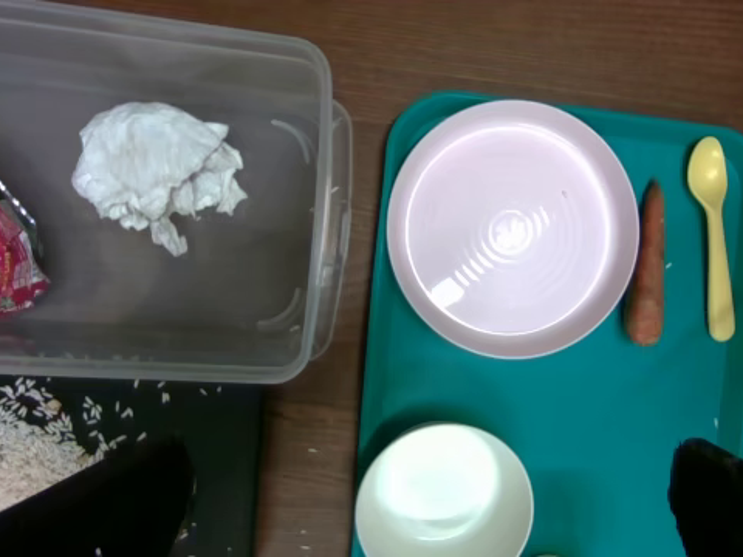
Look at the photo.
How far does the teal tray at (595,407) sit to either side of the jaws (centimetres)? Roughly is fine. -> 13 centimetres right
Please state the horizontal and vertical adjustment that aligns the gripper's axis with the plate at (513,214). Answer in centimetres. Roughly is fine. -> 6 centimetres right / 5 centimetres down
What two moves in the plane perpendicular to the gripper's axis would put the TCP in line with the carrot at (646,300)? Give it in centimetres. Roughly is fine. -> 16 centimetres right / 11 centimetres down
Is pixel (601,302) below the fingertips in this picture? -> No
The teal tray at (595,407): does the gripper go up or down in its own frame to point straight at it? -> Down
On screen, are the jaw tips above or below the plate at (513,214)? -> Below
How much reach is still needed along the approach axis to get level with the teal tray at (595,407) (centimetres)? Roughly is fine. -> 24 centimetres
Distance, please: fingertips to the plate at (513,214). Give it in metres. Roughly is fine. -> 0.30 metres
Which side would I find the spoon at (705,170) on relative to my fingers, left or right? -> Right
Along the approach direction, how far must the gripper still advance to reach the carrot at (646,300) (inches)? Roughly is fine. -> 10 inches
